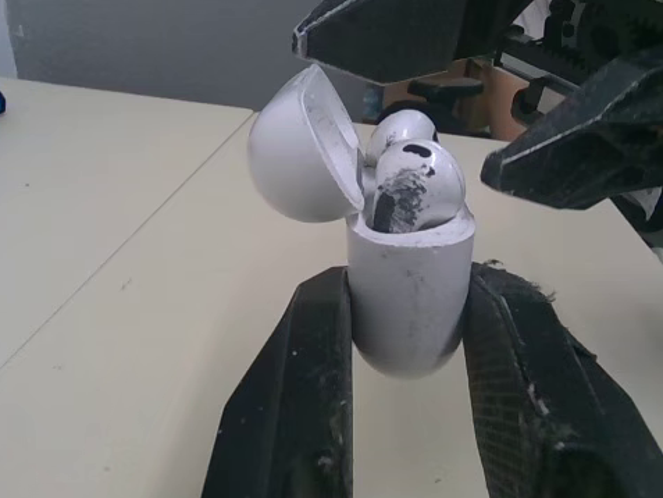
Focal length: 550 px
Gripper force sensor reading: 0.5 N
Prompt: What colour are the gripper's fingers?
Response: The gripper's fingers are black.

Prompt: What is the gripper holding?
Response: An open white earbud case

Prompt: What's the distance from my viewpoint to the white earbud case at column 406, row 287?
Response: 7.8 cm

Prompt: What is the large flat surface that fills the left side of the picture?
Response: It is a tabletop.

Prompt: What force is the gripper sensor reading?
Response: The gripper force sensor reads 0.5 N.

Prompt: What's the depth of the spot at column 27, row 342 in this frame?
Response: 26.9 cm

